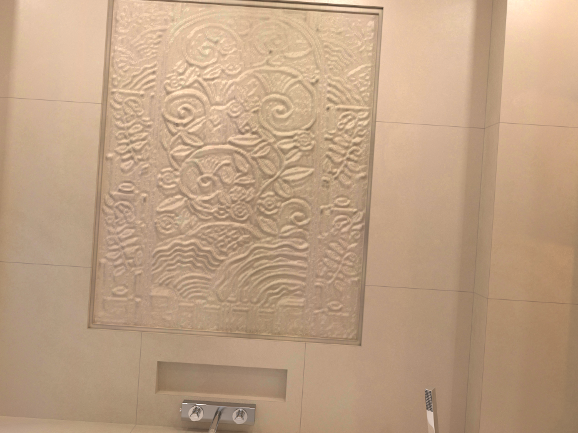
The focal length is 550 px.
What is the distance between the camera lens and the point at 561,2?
78.5 inches

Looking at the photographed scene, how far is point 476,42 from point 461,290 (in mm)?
965

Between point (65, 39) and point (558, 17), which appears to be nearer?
point (558, 17)

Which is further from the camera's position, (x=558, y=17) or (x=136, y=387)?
(x=136, y=387)

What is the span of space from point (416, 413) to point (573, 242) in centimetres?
87

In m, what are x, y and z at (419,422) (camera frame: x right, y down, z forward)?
(0.51, 0.80, 2.17)

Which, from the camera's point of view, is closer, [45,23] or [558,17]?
[558,17]

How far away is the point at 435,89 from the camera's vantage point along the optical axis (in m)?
2.15

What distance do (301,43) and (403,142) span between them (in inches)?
22.0

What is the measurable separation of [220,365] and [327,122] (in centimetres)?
104

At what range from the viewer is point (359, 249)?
2186 mm

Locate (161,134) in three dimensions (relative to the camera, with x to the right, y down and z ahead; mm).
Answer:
(-503, -325, 2181)

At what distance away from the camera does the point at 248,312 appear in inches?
86.2

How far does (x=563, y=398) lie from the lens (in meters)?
2.01

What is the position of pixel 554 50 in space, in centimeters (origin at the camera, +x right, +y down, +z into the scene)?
(96, -60, 200)

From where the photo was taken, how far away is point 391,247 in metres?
2.16

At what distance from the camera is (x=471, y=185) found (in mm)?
2154

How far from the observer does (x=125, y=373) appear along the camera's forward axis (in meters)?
2.17

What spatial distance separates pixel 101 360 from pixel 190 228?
2.02 ft

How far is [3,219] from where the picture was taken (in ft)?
7.10

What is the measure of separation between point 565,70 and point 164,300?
1.73 m
